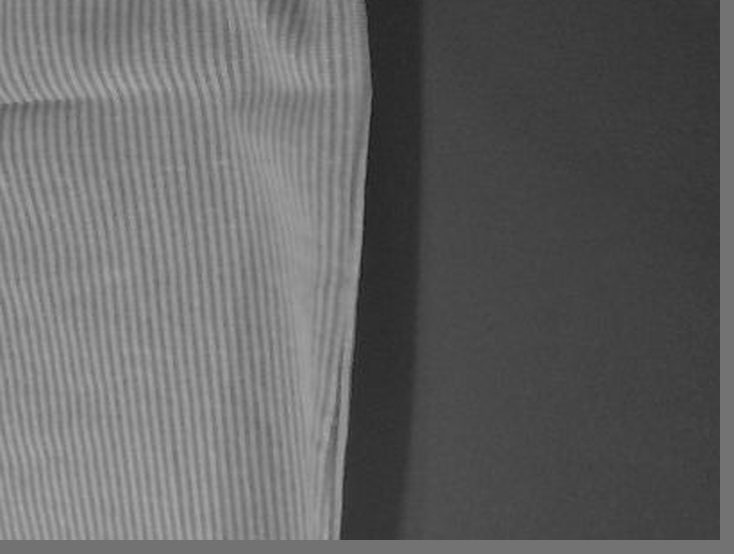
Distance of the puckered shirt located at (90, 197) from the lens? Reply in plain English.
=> 18.0 centimeters or so.
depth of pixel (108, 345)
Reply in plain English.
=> Around 19.1 centimeters.
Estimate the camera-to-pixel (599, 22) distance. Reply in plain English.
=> It's roughly 15.6 centimeters from the lens.
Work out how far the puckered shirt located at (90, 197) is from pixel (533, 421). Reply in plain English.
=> The distance is about 10.8 centimeters.
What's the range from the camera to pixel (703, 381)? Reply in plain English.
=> It's about 17.4 centimeters away.
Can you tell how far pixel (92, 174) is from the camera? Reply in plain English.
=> The camera is 17.8 centimeters from pixel (92, 174).
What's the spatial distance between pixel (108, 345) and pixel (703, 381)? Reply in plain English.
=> Looks like 12.9 centimeters.
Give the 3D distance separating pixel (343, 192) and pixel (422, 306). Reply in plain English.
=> About 3.0 centimeters apart.
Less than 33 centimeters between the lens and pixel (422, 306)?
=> yes
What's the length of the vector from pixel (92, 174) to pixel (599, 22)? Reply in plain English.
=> Somewhere around 10.9 centimeters.
